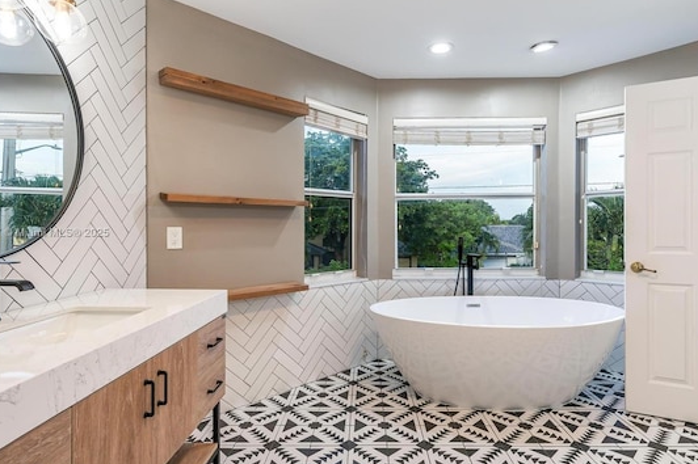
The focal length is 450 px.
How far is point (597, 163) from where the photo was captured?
3661 mm

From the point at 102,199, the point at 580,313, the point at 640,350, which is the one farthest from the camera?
the point at 580,313

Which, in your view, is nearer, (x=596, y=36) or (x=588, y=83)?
(x=596, y=36)

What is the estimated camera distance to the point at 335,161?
3699mm

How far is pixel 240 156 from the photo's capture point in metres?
2.91

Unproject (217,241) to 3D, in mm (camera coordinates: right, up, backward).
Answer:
(-803, -60, -2769)

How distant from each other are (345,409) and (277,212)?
4.49 feet

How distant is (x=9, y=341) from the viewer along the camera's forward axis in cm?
123

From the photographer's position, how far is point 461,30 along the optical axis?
294 cm

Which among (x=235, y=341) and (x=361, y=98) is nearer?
(x=235, y=341)

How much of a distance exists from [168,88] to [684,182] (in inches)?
119

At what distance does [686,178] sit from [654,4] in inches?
40.5

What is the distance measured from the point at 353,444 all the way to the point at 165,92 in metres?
2.18

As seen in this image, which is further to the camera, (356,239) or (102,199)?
(356,239)

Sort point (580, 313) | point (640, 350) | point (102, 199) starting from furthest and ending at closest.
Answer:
point (580, 313) > point (640, 350) > point (102, 199)

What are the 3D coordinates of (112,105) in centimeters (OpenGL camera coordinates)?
(-116, 62, -224)

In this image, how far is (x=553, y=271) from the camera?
3.82m

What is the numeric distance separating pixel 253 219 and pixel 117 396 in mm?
1854

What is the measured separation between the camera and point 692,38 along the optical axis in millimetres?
3029

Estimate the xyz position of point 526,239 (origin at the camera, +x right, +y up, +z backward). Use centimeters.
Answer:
(158, -6, -396)

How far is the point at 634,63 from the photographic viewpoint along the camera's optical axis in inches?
133

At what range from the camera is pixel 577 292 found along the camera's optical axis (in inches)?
145

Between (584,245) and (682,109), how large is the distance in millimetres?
1425
